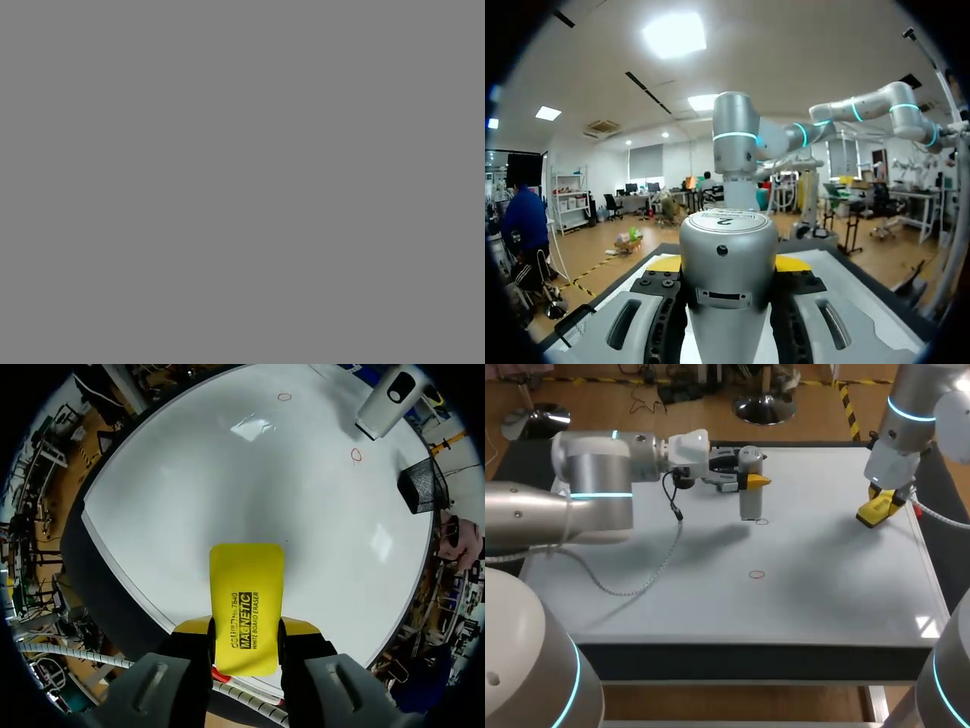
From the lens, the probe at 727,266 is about 0.06 meters away.
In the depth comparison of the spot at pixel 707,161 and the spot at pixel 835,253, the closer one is the spot at pixel 835,253.
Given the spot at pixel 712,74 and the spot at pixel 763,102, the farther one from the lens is the spot at pixel 763,102.
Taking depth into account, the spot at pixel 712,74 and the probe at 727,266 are 2.63 meters apart.
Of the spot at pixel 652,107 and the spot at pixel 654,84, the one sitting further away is the spot at pixel 652,107.
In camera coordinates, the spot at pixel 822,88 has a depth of 2.21 meters.
